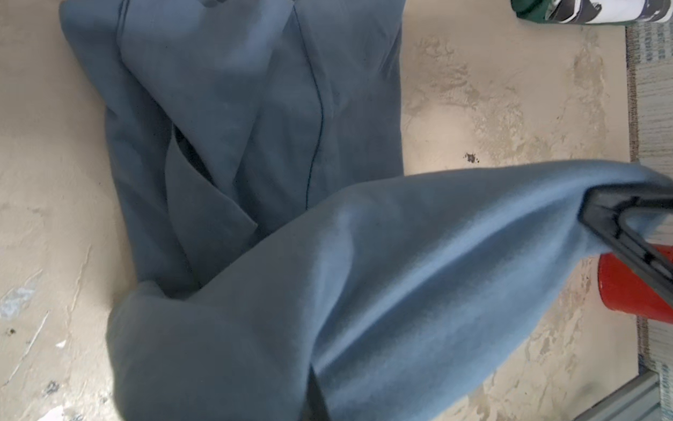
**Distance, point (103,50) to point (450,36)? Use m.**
0.315 meters.

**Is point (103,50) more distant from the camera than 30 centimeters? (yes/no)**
No.

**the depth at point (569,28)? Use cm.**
48.8 centimeters.

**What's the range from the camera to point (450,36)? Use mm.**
365 millimeters.

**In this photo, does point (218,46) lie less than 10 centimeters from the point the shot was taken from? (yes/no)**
No.

